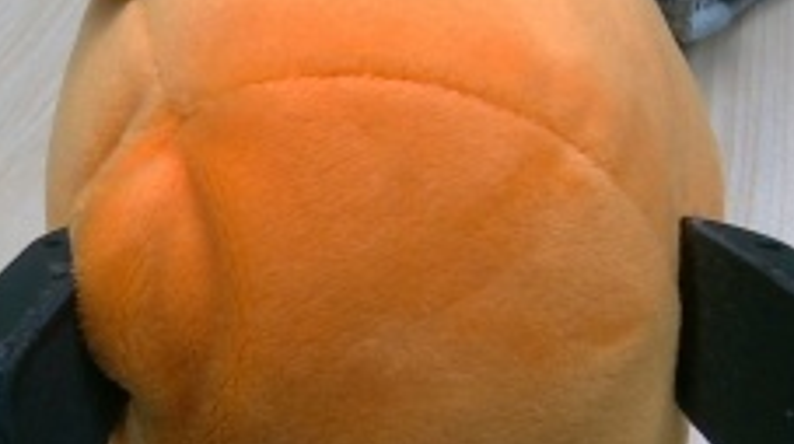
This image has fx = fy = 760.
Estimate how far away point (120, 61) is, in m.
0.08
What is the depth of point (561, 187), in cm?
7.1
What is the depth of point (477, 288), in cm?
7.0
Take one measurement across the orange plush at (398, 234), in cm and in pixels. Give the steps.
Physical span ≈ 6.3 cm
Edges: (75, 234), (676, 234)
Apparent span = 676 − 75 = 601 px
